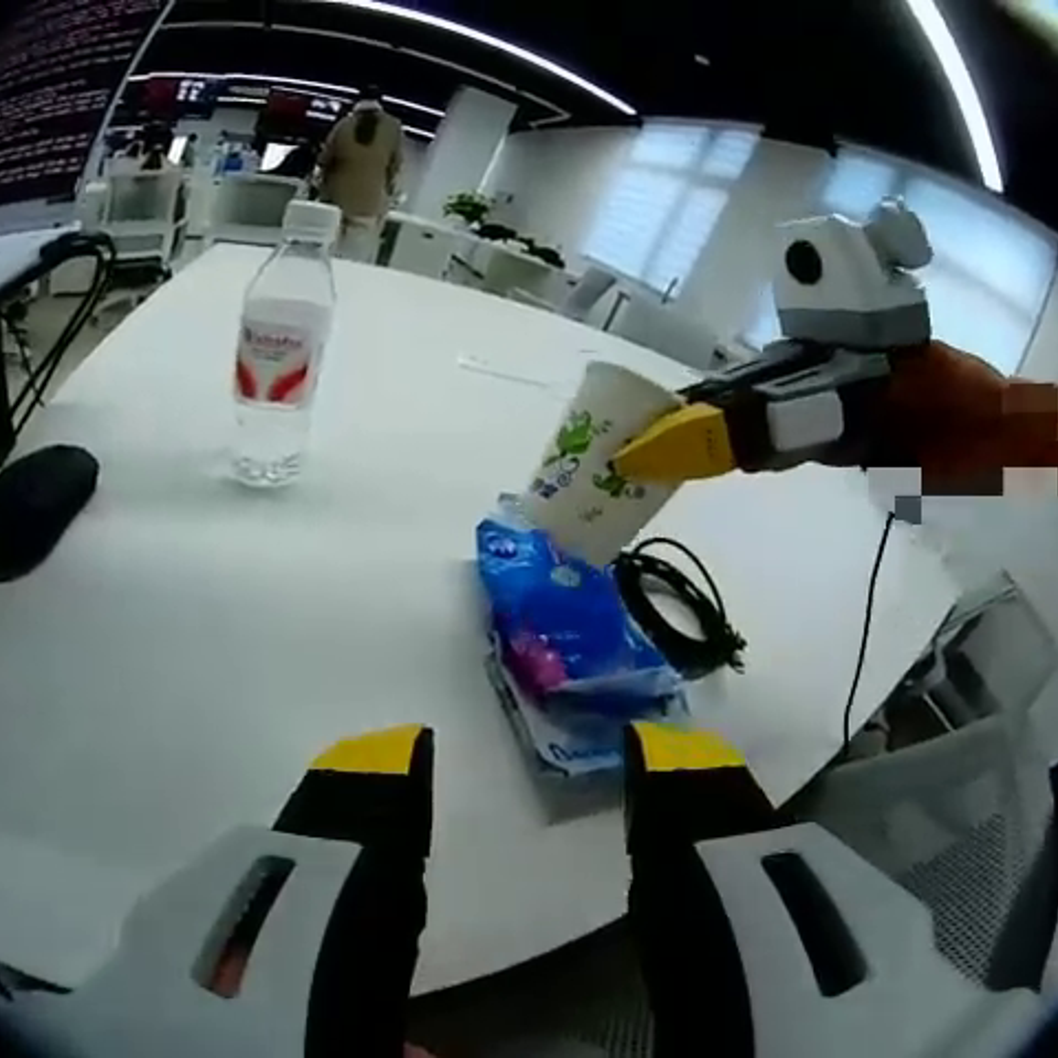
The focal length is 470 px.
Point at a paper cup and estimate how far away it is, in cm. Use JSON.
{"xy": [591, 508], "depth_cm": 19.7}
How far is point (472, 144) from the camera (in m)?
4.477
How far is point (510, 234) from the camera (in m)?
3.182
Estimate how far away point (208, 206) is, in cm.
155.2
